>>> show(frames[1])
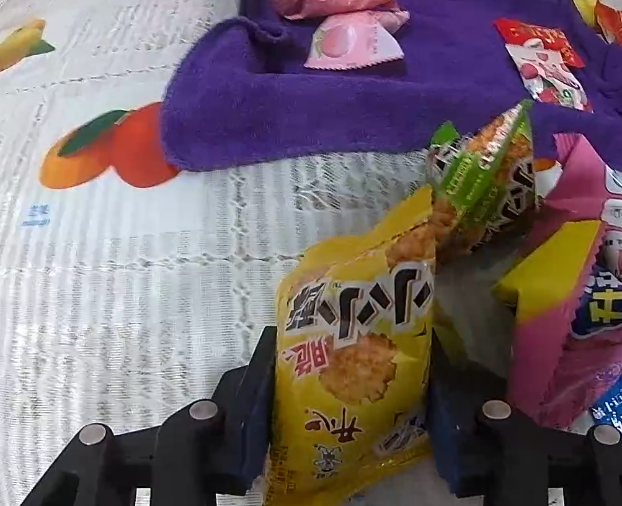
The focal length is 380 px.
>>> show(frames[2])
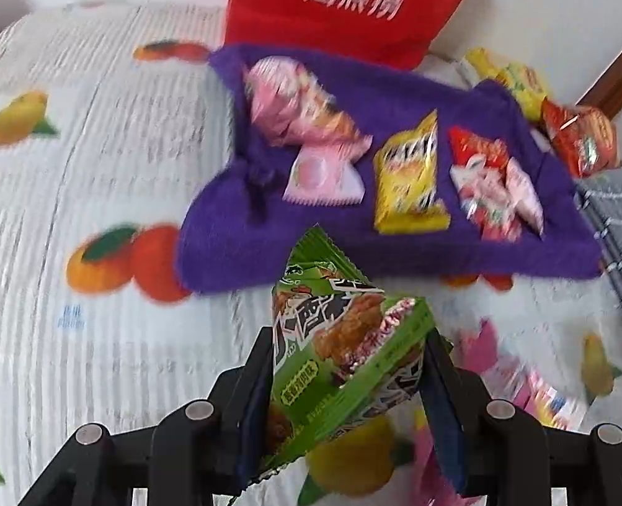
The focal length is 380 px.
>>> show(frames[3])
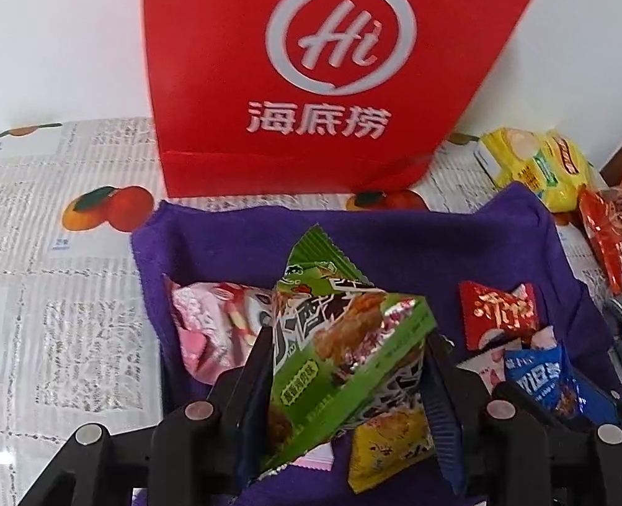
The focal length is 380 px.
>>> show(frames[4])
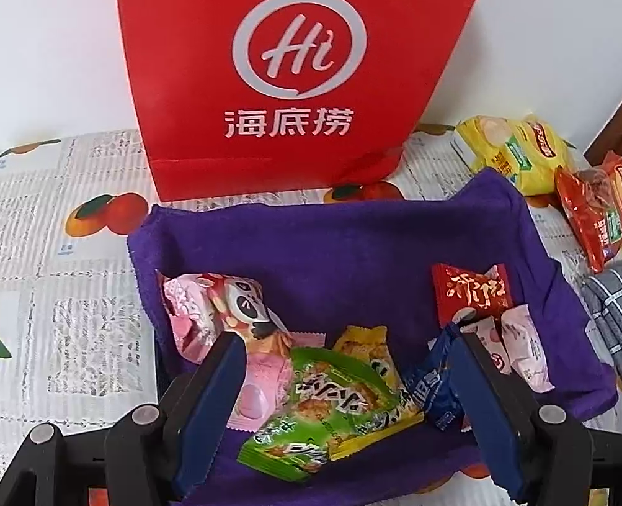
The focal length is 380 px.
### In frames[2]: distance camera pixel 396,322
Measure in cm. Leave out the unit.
8.5

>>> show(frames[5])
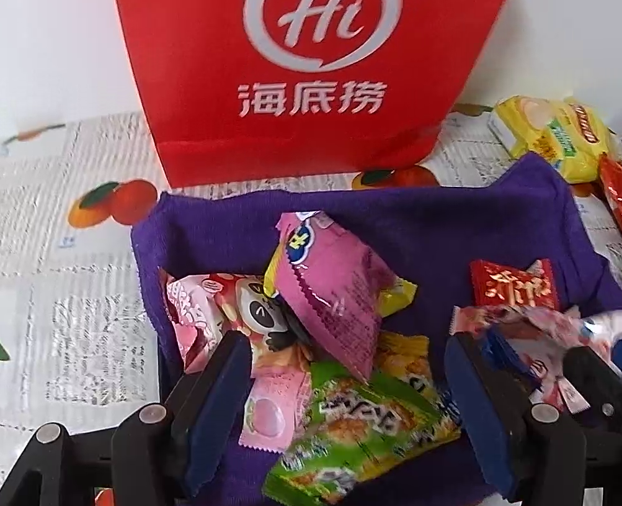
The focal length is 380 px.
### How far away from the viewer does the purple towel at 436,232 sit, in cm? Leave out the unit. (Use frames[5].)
27.8

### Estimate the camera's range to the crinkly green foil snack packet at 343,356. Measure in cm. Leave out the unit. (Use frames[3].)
8.5

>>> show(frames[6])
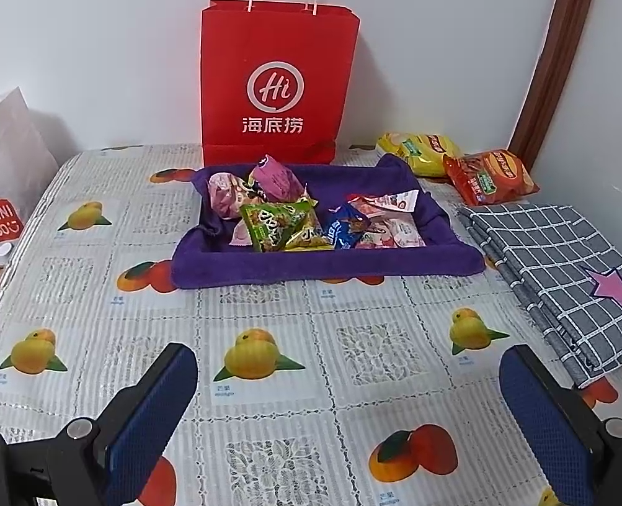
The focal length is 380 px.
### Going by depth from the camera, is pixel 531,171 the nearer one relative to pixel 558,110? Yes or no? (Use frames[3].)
Yes.

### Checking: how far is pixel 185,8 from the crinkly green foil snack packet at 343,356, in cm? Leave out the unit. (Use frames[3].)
18.3

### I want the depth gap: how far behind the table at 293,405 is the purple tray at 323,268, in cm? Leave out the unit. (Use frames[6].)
11.9

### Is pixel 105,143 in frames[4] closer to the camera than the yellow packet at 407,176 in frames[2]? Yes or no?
No.

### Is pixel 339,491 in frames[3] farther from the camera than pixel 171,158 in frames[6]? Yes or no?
No.

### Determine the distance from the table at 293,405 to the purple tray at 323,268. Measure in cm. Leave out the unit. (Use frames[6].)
17.1

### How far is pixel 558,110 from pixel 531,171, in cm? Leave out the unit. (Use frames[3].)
17.0

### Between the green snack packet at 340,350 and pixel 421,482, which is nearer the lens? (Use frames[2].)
green snack packet at 340,350

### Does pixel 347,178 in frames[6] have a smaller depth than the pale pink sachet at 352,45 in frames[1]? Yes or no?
No.

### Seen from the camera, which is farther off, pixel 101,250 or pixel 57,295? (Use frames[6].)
pixel 101,250

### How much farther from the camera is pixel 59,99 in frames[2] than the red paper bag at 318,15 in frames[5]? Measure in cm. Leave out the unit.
7.9

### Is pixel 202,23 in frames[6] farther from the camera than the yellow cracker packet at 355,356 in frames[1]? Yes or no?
Yes.

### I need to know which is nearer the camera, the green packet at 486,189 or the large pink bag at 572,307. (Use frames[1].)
large pink bag

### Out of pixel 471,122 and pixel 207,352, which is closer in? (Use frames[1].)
pixel 207,352

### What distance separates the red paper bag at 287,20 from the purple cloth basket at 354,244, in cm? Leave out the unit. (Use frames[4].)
18.3

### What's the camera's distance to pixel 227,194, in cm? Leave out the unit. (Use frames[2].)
20.7

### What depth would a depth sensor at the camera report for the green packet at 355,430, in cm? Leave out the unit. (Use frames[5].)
15.2

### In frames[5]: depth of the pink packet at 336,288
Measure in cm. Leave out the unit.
18.5

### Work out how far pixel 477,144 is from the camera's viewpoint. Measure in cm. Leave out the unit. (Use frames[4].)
38.1

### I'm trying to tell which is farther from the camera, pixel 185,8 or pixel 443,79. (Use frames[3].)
pixel 443,79

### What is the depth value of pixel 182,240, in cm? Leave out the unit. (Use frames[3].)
24.2

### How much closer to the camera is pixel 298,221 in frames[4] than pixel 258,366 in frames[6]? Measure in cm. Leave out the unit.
6.0

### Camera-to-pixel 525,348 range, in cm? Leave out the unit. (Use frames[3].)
25.5

